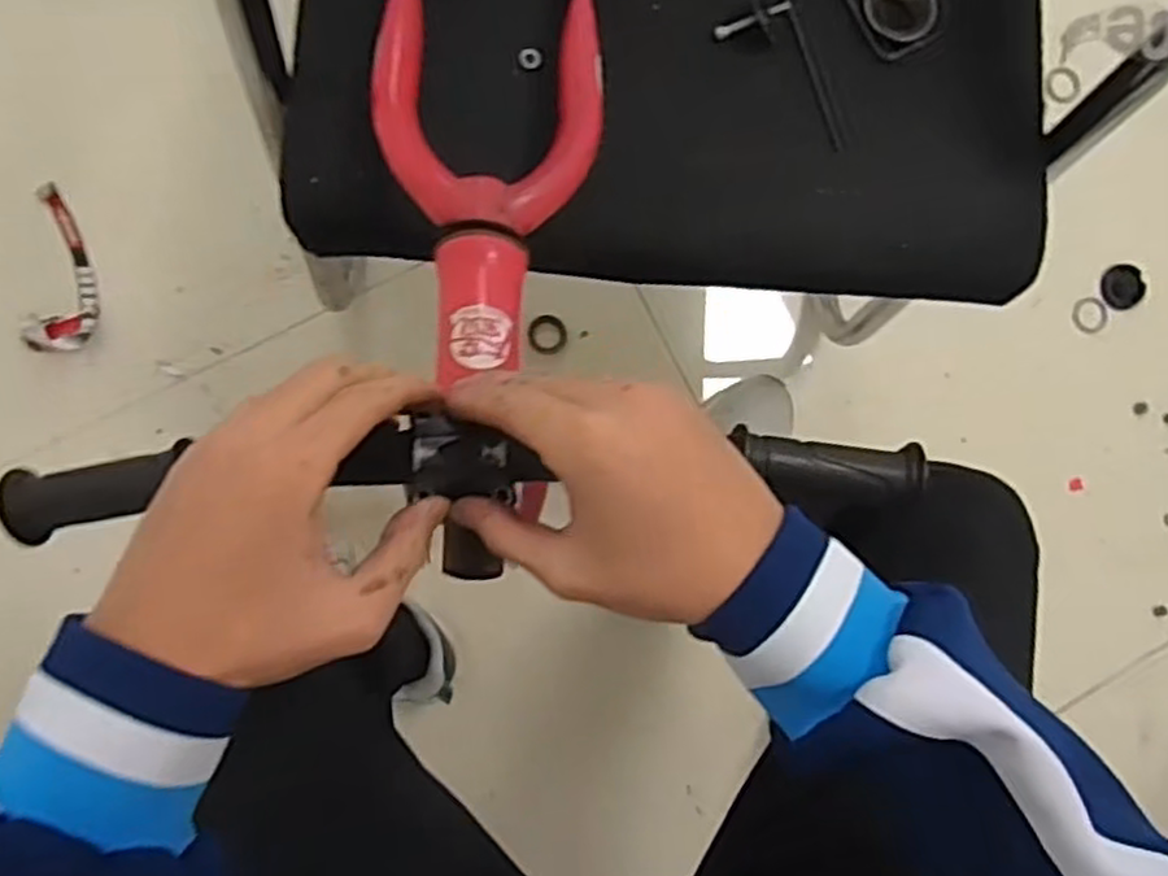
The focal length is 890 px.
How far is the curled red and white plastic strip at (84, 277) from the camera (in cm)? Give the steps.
Endpoints: (55, 184), (35, 351)
Physical size: about 17.2 cm
Size in pixels = sqrt((55 - 35)^2 + (351 - 184)^2) = 168 px
Distance from the camera = focal length * physical size / size in pixels = 890 * 17.2 / 168 = 91.1 cm
